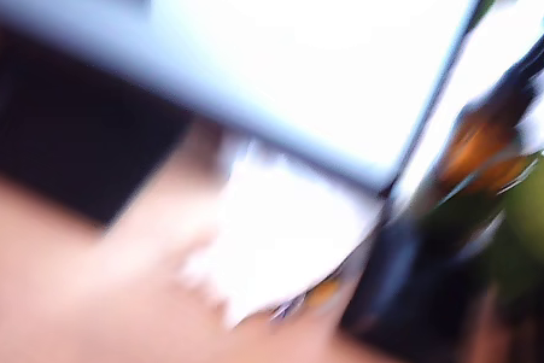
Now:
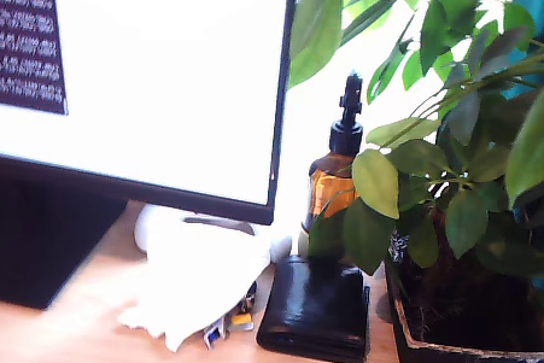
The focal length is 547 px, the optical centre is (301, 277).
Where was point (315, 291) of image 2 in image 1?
[416, 279]
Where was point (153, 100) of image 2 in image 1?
[268, 20]
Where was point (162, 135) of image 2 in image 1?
[271, 70]
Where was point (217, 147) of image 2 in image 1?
[343, 104]
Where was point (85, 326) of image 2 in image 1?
[145, 263]
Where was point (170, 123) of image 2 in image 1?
[285, 57]
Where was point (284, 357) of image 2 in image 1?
[363, 355]
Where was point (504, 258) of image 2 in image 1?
out of view
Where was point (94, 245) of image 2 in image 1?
[171, 153]
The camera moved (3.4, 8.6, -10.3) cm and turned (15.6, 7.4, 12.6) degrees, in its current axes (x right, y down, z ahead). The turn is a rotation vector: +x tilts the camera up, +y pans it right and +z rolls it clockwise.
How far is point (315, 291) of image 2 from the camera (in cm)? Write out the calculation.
In image 1: (416, 279)
Lens distortion: small
Corrected for the turn = (416, 279) rotated by (-15.6, -7.4, -12.6) degrees = (361, 411)
Parallax in y = 411 − 291 = 120 px
Pixels from centre = 411 − 277 = 134 px
Depth = (focal length × move down − pixels from centre × move ahead) / parallax = (547 × 8.6 − 134 × (-10.3)) / 120 = (4704.2 − (-1380.2)) / 120 = 6084.4 / 120 = 50.7 cm
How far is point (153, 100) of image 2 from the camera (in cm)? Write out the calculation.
In image 1: (268, 20)
Lens distortion: small
Corrected for the turn = (268, 20) rotated by (-15.6, -7.4, -12.6) degrees = (165, 200)
Parallax in y = 200 − 100 = 100 px
Pixels from centre = 200 − 277 = -77 px
Depth = (focal length × move down − pixels from centre × move ahead) / parallax = (547 × 8.6 − (-77) × (-10.3)) / 100 = (4704.2 − 793.1) / 100 = 3911.1 / 100 = 39.1 cm
